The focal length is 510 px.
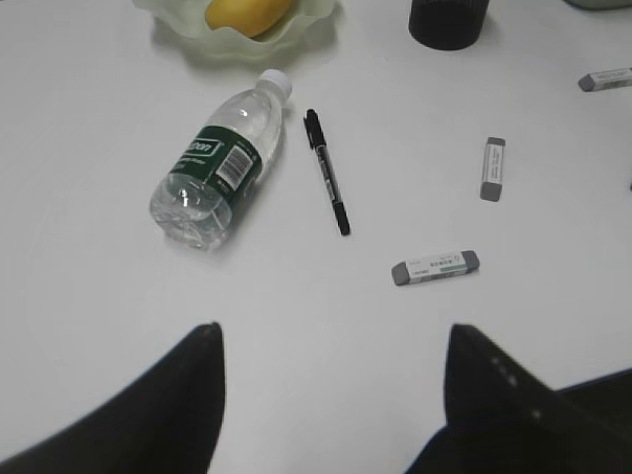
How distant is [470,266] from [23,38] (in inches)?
20.28

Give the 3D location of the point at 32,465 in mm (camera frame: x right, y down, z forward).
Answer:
(-36, 29, 67)

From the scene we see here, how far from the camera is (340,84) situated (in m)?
0.511

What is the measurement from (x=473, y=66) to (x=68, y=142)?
399 mm

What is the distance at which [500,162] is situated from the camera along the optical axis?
0.440 meters

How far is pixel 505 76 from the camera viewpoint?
0.515m

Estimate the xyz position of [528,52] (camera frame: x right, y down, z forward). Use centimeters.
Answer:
(22.3, -19.3, 53.6)

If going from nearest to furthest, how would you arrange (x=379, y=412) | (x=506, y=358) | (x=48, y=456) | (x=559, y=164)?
1. (x=48, y=456)
2. (x=506, y=358)
3. (x=379, y=412)
4. (x=559, y=164)

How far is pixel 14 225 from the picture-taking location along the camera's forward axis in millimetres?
419

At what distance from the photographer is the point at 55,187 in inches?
17.33

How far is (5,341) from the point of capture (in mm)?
365

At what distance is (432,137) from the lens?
470 millimetres

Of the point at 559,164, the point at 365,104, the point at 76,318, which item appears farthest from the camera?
the point at 365,104

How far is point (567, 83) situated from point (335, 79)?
231mm

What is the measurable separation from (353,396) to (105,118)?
341 millimetres

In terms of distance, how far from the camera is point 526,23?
563 mm

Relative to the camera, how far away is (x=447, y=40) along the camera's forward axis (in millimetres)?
529

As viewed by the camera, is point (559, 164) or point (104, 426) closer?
point (104, 426)

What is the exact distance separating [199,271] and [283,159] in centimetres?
12.8

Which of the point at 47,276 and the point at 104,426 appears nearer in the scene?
the point at 104,426

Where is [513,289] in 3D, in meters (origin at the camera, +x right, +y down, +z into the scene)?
(0.147, 0.039, 0.385)

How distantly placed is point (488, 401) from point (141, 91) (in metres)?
0.491

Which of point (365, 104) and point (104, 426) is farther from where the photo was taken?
point (365, 104)
